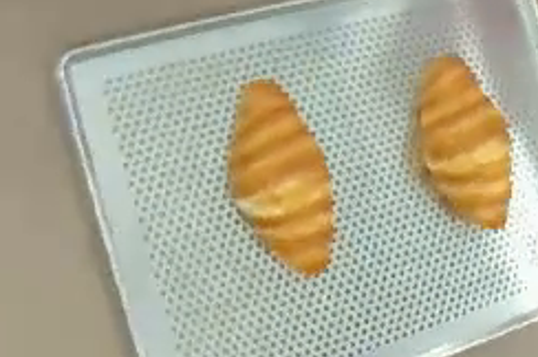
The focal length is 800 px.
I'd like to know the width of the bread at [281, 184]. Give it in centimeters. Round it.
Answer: 7
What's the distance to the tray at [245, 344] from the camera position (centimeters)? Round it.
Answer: 59
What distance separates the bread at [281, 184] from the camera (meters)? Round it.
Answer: 0.56
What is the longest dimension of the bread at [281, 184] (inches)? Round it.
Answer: 5
